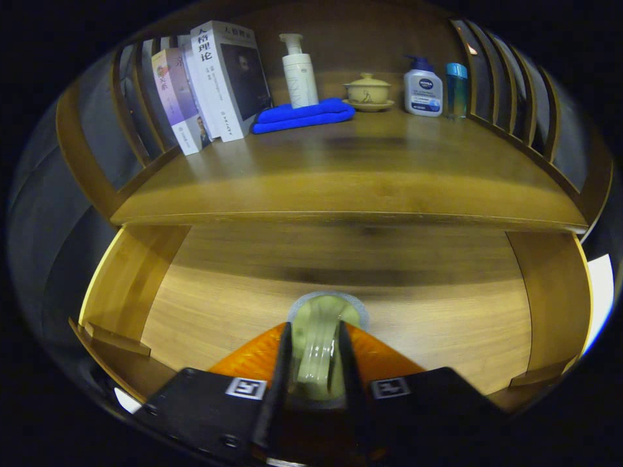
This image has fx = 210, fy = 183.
Between the open drawer at column 450, row 325 and the folded blue cloth at column 304, row 115, the one lying at greater depth is the folded blue cloth.
Looking through the camera, the lidded cup at column 367, row 91 is about 24cm away.
From the viewpoint of this photo, the countertop at column 352, row 181 is 13cm away.
In camera coordinates, the spot at pixel column 348, row 282 has a depth of 20cm.
